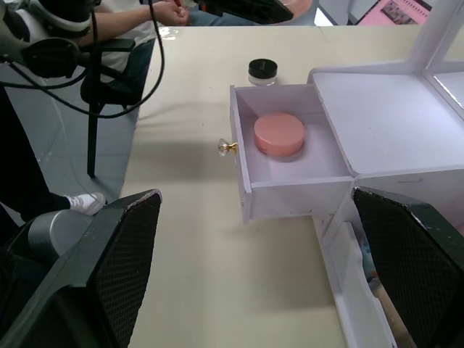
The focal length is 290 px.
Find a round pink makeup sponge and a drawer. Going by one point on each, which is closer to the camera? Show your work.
Round pink makeup sponge: pixel (279, 132), depth ≈ 30.0 cm
Drawer: pixel (307, 183), depth ≈ 22.3 cm
Compare the depths: 22.3 < 30.0
Closer: drawer
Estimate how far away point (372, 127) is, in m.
0.261
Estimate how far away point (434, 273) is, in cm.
6.3
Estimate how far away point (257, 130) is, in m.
0.301
